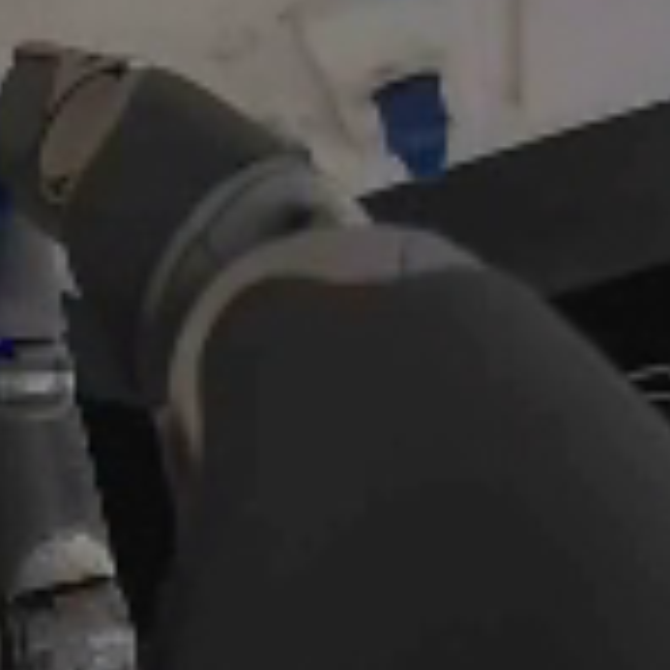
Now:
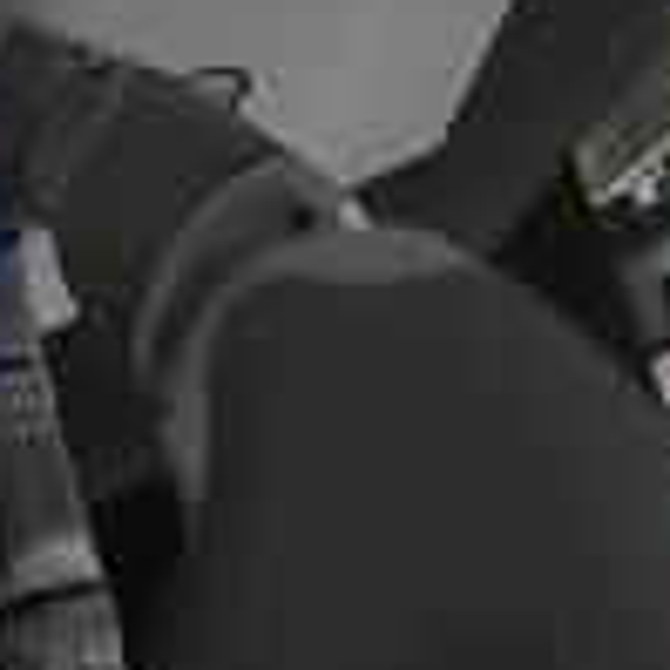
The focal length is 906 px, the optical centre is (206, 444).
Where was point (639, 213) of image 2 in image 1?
out of view
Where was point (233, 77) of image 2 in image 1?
out of view
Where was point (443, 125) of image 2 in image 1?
out of view
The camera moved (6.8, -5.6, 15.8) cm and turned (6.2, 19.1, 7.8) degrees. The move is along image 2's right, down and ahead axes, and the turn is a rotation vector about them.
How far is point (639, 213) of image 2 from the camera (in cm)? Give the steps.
In image 1: out of view, so can't triangulate
Estimated depth ≈ 218.0 cm
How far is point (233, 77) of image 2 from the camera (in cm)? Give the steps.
In image 1: out of view, so can't triangulate
Estimated depth ≈ 15.8 cm
